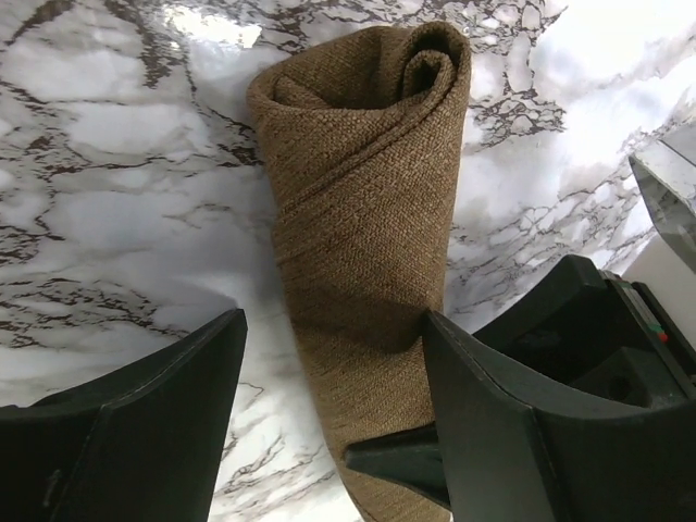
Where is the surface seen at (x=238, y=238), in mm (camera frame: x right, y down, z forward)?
(-36, -9, 138)

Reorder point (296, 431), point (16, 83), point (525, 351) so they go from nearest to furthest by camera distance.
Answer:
point (16, 83) < point (525, 351) < point (296, 431)

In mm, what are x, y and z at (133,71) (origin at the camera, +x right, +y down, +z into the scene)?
(-52, -47, 101)

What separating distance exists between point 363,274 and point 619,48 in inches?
7.49

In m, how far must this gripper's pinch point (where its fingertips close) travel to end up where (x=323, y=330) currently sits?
0.006

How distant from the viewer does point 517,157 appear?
0.20 metres

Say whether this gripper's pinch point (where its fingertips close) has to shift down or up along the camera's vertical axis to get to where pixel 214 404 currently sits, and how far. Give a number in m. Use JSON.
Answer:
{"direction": "down", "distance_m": 0.019}

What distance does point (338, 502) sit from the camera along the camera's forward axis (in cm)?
26.1

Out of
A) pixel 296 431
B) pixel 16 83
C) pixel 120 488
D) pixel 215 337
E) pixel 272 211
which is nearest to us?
pixel 120 488

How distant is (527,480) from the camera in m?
0.06

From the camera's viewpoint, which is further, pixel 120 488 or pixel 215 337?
pixel 215 337

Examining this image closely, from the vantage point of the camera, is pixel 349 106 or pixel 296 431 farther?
pixel 296 431

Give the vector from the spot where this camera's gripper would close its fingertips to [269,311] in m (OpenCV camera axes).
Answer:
(-0.024, -0.002, 0.010)

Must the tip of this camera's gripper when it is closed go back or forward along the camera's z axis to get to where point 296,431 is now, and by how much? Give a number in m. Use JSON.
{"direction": "forward", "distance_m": 0.053}

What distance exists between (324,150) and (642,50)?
0.706 ft

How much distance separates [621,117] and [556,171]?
0.06 meters

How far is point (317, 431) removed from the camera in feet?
0.70

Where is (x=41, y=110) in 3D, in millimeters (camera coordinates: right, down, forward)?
(-70, -35, 95)

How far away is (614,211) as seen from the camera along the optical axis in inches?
11.70

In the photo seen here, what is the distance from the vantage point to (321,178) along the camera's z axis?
0.372 feet

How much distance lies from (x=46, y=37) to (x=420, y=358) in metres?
0.14

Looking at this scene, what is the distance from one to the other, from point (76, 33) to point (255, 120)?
0.04m

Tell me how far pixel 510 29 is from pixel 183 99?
0.421 feet

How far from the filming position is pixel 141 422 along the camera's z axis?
76mm

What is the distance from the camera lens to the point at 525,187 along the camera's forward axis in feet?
0.72

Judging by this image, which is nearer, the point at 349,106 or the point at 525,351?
the point at 349,106

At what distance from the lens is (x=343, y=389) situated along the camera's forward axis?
15.9cm
